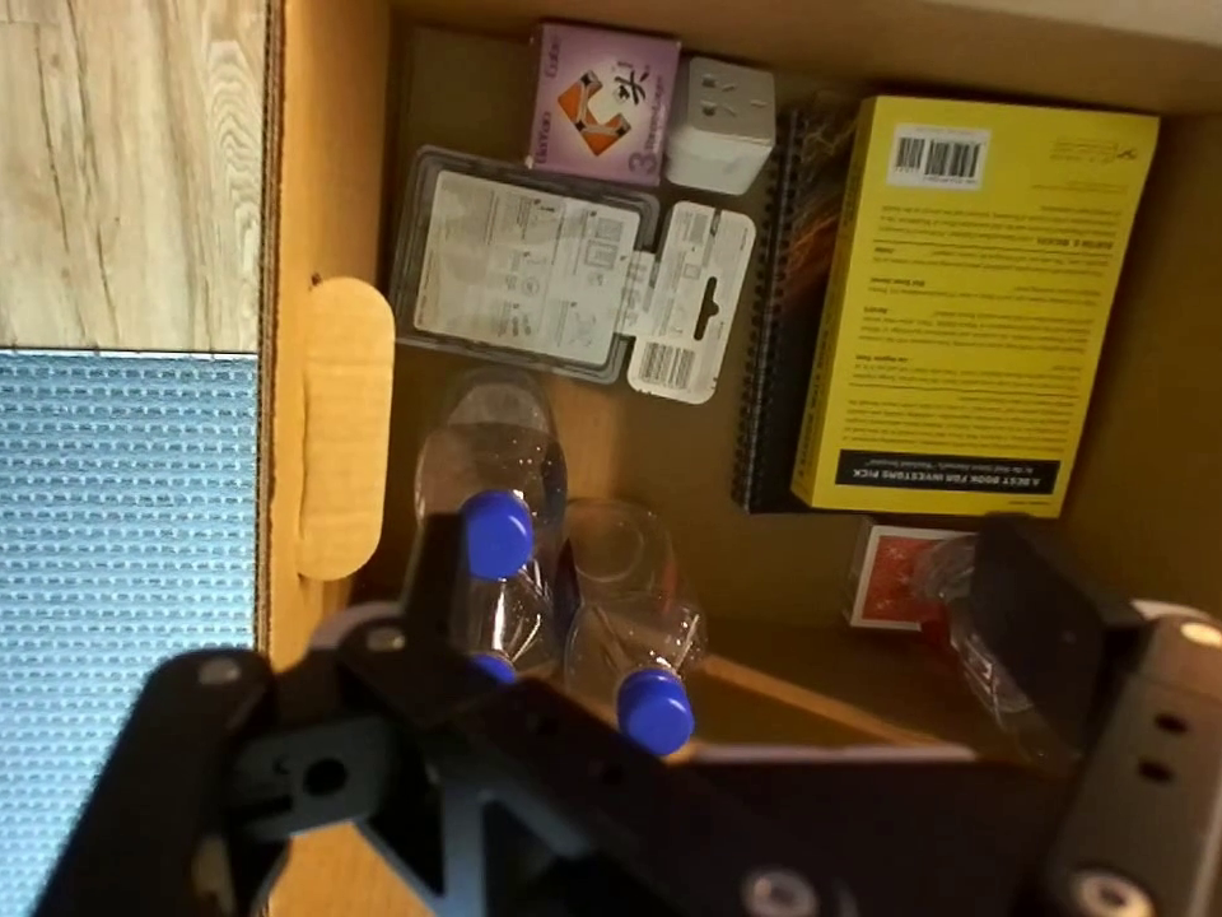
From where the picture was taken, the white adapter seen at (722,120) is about 42 cm away.
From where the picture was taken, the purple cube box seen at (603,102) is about 41 cm away.
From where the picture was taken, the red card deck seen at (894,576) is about 54 cm away.
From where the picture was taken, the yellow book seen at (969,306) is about 47 cm away.
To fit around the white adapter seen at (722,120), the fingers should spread 5 cm.
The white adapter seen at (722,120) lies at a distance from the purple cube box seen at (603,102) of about 6 cm.
